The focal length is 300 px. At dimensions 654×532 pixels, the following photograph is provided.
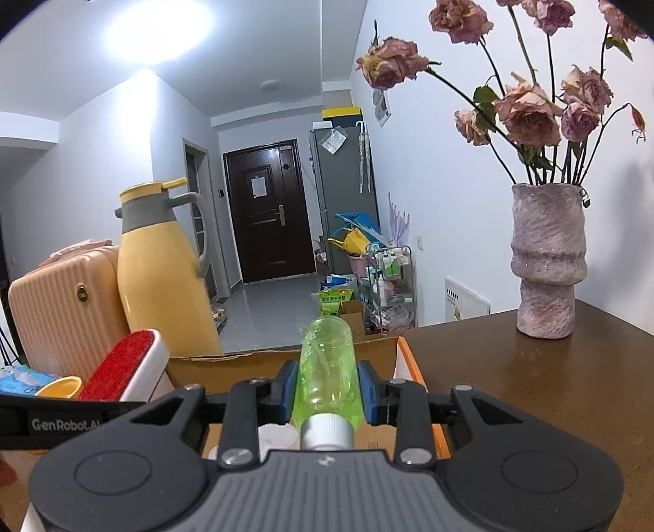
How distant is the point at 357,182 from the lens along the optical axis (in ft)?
9.172

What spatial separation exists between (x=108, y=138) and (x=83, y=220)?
0.862 meters

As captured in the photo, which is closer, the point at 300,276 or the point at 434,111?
the point at 434,111

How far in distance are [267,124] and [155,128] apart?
2207mm

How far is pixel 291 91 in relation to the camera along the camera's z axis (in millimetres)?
3469

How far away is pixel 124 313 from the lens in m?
0.395

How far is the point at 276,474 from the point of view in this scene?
51 millimetres

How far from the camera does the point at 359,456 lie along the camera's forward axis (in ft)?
0.186

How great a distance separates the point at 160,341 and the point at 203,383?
0.642ft

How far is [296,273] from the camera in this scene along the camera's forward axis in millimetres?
4659

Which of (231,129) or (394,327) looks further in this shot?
(231,129)

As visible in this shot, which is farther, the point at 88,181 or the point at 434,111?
the point at 88,181

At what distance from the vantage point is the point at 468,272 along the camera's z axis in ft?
3.828

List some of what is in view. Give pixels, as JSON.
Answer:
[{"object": "glaring ceiling light", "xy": [157, 30]}]

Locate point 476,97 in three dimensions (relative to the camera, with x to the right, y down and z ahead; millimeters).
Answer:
(178, -238, 277)

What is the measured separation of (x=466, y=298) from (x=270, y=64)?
3.166m

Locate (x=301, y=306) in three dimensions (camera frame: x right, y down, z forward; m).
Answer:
(-0.290, 0.123, 3.359)

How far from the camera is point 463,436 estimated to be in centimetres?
6.9
